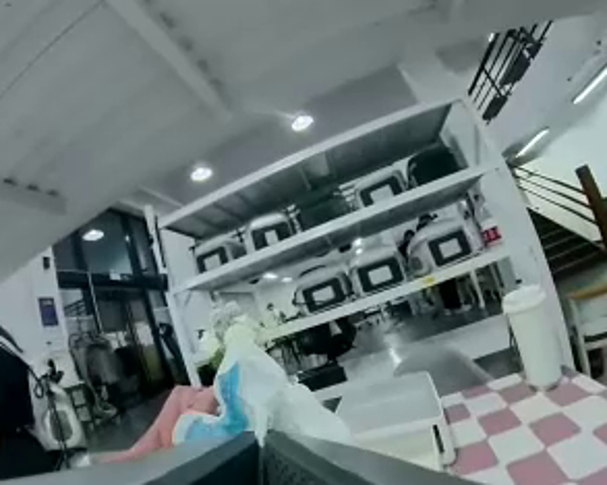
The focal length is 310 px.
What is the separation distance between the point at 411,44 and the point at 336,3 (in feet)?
2.27

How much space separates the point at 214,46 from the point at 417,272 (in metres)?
2.04

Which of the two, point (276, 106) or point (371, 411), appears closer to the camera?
point (371, 411)

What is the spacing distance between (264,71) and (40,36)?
1.66 meters

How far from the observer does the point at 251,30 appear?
79.52 inches

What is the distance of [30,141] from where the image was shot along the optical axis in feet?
6.26

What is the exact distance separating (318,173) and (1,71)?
2.14 meters

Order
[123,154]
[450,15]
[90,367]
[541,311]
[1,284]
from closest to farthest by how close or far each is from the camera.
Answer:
[541,311] < [450,15] < [123,154] < [1,284] < [90,367]

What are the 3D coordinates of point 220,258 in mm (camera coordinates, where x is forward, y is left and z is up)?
(1955, 531, -96)

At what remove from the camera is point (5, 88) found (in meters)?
1.40

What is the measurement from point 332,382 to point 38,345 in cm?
450.2

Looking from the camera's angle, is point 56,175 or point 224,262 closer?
point 224,262

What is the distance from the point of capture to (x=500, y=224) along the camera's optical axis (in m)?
1.70

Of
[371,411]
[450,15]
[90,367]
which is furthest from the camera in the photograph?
[90,367]

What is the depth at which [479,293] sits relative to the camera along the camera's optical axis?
4114 mm

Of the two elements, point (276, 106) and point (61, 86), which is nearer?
point (61, 86)

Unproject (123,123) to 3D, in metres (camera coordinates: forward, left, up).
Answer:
(2.290, 1.466, 1.033)

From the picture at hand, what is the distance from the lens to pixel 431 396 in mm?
551

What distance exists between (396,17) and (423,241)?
6.498 feet

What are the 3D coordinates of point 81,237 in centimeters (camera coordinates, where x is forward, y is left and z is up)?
(569.6, 470.0, 20.8)

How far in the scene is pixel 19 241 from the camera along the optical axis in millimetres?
2893

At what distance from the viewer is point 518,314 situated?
21.23 inches

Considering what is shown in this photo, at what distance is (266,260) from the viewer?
1833 millimetres
